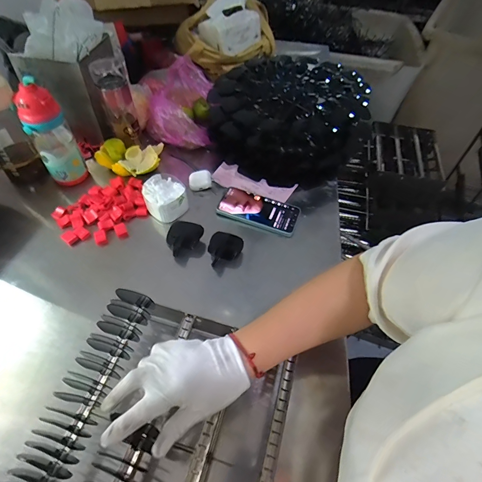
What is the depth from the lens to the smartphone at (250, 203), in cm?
66.1
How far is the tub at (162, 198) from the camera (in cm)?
65.7
